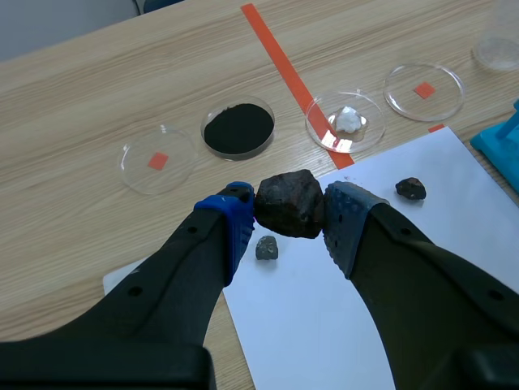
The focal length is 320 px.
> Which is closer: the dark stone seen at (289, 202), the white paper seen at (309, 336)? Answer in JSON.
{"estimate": "dark stone"}
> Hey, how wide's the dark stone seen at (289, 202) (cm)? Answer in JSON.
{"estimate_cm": 3}
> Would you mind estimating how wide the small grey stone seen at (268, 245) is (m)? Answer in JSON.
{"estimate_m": 0.02}
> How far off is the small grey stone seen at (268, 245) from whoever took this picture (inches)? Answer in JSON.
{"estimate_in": 12}
